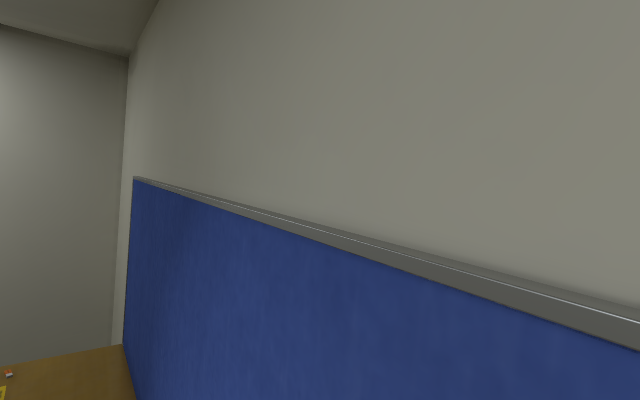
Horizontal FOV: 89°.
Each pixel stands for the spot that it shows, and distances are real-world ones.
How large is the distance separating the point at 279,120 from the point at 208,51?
1.700 feet

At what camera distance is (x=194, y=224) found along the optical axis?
2.901ft

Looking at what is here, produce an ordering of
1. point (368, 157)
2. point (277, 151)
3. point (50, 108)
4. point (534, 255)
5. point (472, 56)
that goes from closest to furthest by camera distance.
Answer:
point (534, 255) < point (472, 56) < point (368, 157) < point (277, 151) < point (50, 108)

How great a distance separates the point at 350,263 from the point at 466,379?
16.1 centimetres

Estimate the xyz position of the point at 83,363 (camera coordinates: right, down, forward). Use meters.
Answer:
(-1.205, 0.833, 1.665)

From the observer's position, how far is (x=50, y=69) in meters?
2.259

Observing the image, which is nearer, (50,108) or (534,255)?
(534,255)

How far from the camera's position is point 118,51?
2.407 meters

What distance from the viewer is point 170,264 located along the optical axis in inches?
42.36

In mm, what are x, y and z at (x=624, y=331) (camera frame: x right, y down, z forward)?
(177, 77, 190)

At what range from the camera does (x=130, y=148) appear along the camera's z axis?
222.6 cm

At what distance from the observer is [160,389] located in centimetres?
111.0

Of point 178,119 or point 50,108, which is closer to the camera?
point 178,119

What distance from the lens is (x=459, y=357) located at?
27.4cm

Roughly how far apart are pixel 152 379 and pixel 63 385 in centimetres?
63.5

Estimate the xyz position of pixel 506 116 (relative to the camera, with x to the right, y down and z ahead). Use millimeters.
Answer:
(160, -72, 281)

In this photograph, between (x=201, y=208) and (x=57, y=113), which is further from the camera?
(x=57, y=113)

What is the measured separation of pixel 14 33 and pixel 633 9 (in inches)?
121.17

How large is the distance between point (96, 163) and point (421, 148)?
2.788m

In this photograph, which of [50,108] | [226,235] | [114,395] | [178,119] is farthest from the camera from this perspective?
[50,108]

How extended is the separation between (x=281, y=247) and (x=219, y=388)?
0.400m

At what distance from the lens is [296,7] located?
22.29 inches

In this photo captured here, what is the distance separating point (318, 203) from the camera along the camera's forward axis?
1.609 feet
